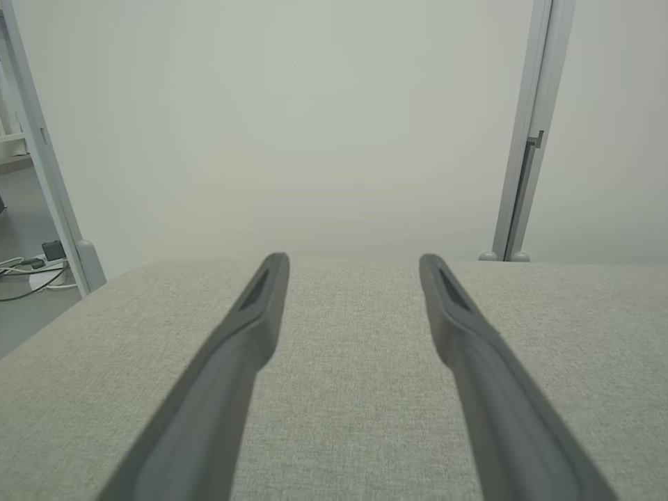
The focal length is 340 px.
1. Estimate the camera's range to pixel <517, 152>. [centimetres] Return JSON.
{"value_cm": 64.4}
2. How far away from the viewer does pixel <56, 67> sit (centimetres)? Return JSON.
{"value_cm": 71.6}
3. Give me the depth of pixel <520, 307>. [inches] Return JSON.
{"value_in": 13.3}
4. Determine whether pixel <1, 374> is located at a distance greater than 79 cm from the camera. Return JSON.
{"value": false}
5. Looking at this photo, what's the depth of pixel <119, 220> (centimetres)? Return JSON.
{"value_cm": 86.9}
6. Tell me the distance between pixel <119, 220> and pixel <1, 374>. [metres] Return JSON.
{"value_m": 0.623}
